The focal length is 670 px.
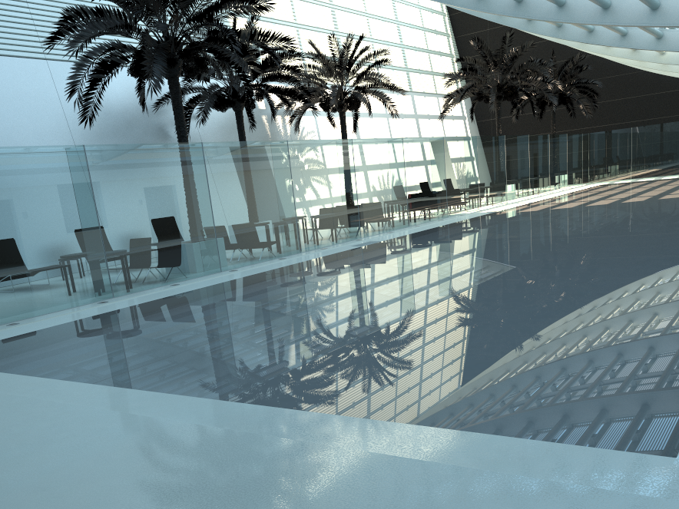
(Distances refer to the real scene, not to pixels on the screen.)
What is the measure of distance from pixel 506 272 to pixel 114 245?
6846 mm

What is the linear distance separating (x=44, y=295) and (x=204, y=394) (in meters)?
6.61

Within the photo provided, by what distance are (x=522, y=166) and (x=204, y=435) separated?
89.9ft

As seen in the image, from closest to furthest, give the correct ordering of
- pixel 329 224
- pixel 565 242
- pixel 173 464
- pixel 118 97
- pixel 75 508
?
1. pixel 75 508
2. pixel 173 464
3. pixel 565 242
4. pixel 329 224
5. pixel 118 97

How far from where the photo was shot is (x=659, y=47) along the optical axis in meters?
20.5

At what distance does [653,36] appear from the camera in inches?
808

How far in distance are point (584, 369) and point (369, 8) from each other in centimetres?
3284

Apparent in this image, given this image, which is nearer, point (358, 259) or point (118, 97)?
point (358, 259)

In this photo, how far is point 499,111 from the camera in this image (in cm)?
3067

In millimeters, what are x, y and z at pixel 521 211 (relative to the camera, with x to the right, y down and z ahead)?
(6123, -1390, 23440)

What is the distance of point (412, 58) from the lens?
3810 cm

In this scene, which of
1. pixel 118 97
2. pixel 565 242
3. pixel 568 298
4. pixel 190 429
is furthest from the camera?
pixel 118 97

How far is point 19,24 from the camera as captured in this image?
19.1 m

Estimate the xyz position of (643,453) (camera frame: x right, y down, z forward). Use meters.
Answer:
(1.65, 1.07, 3.54)

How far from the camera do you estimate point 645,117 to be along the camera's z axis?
38.1 m

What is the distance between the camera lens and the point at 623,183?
35.9 meters

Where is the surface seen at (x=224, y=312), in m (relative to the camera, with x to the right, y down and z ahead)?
(-1.63, 0.82, 9.49)

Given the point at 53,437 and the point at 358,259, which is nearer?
the point at 53,437

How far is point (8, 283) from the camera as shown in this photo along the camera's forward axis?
34.3 ft

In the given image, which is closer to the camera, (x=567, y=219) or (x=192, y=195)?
(x=192, y=195)

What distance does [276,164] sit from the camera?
16.1m

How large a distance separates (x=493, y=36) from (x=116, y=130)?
27.9 m

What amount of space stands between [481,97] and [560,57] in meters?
11.8
